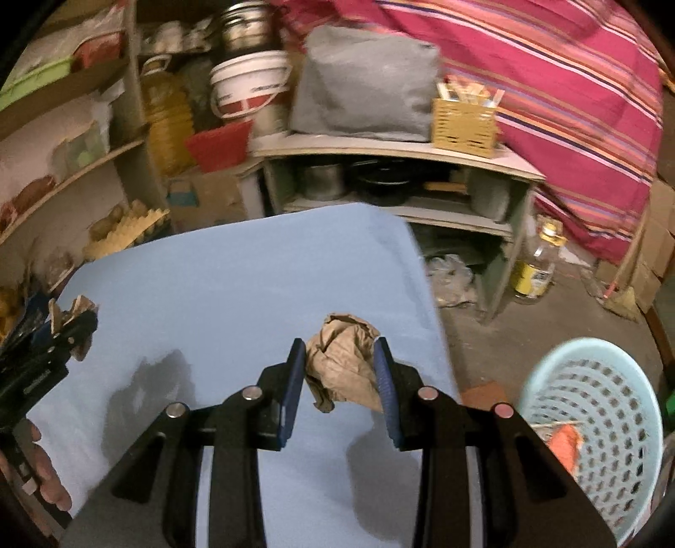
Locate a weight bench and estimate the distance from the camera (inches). Not in frame.
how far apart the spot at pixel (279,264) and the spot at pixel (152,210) 28.7 inches.
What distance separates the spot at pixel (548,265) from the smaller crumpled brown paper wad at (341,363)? 41.1 inches.
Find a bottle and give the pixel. (537,261)
